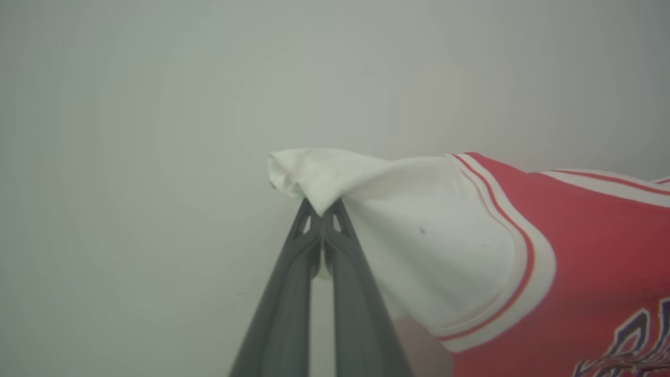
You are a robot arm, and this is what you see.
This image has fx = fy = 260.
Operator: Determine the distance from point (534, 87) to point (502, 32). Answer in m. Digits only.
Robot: 0.097
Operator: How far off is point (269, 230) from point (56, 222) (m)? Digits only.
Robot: 0.239
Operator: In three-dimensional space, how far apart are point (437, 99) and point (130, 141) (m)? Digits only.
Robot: 0.360
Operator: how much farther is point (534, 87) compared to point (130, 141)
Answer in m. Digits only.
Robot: 0.102
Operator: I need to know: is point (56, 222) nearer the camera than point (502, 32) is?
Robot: yes
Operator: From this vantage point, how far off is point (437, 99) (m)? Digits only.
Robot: 0.336
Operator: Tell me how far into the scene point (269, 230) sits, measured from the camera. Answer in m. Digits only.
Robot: 0.287
